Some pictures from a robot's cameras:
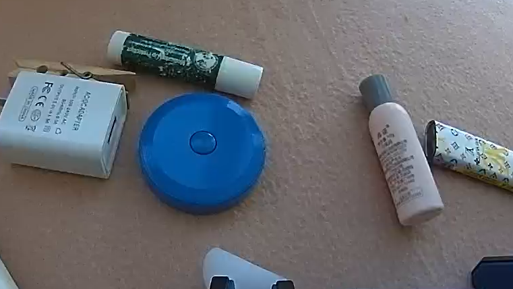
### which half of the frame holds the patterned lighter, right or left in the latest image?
right

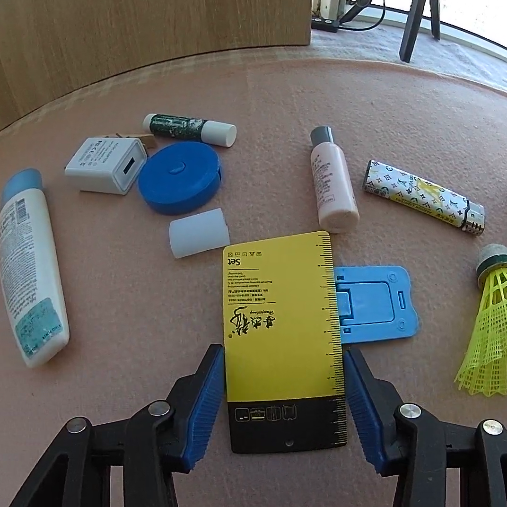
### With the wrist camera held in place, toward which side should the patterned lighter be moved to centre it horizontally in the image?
left

